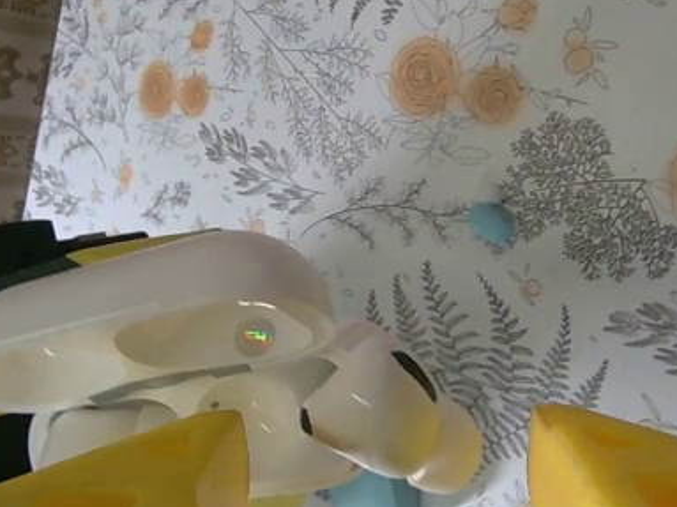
**Listing the pale blue earbud near [492, 223] and the white earbud near [379, 414] by position from left to right, someone accidentally reversed the order. Which ended up first, the pale blue earbud near [492, 223] or the white earbud near [379, 414]?**
the pale blue earbud

**With x increasing to the right across the image, is the x-coordinate of the white earbud near [379, 414] less than that of the pale blue earbud near [492, 223]?**
yes

